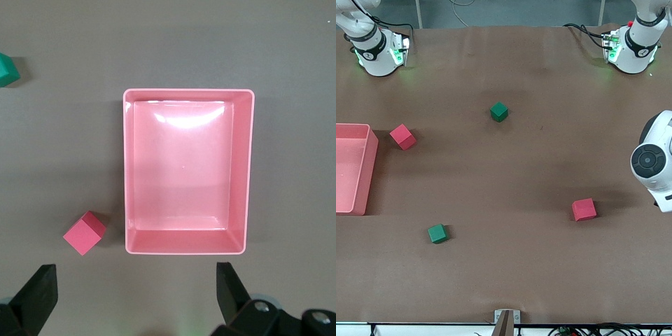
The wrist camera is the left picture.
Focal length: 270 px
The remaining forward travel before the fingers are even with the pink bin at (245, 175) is 0.36 meters.
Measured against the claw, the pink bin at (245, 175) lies right.
